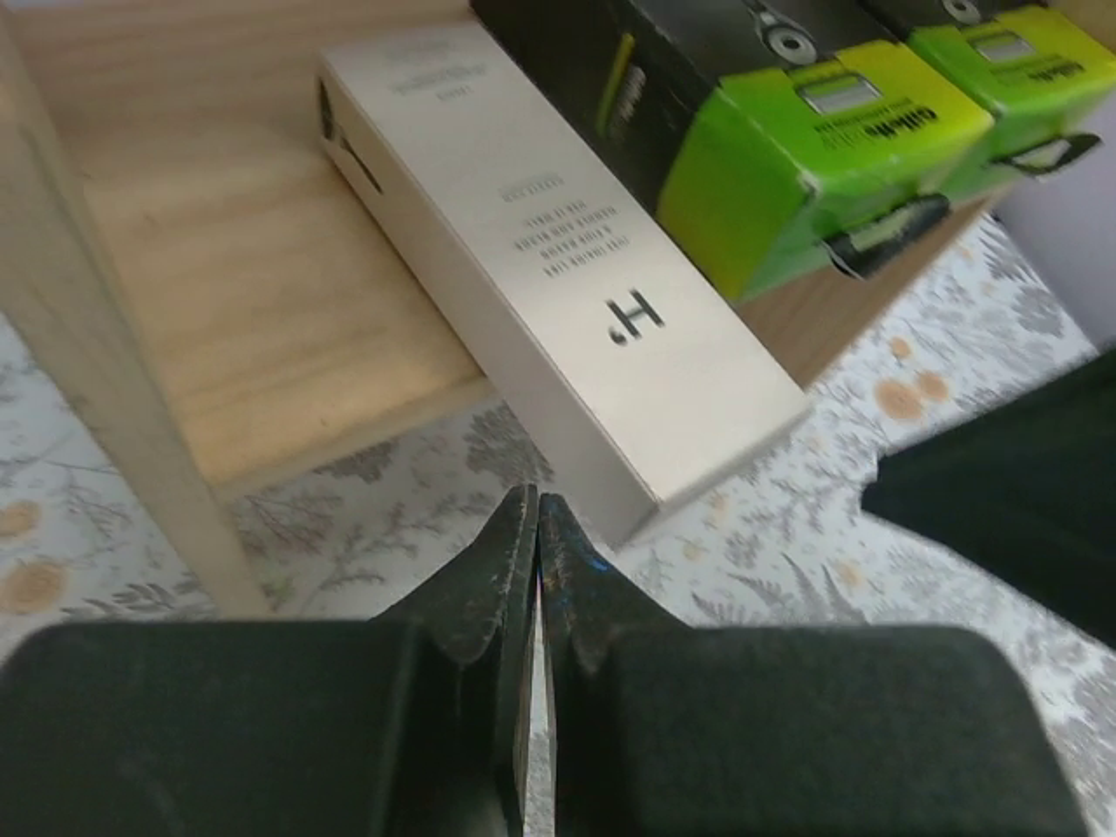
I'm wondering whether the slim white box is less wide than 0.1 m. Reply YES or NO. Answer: YES
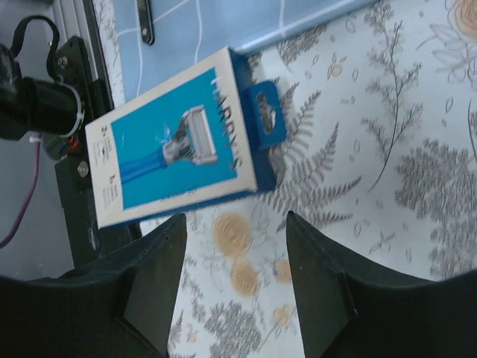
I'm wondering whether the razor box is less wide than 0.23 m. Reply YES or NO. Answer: YES
